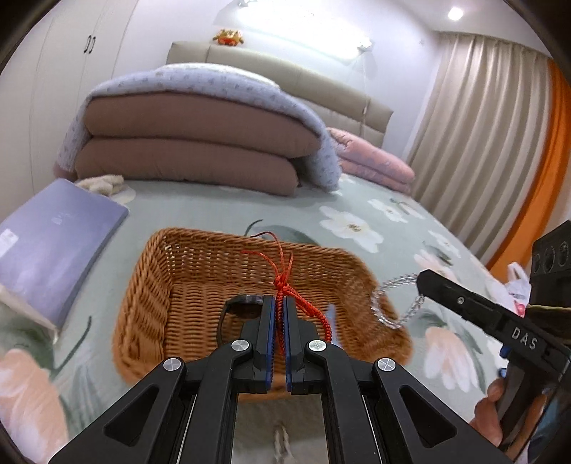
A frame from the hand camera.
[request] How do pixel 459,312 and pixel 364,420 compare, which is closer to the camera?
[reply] pixel 364,420
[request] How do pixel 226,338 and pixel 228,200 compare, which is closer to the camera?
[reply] pixel 226,338
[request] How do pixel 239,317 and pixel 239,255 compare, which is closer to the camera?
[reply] pixel 239,317
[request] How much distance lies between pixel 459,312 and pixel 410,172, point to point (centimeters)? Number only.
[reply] 148.1
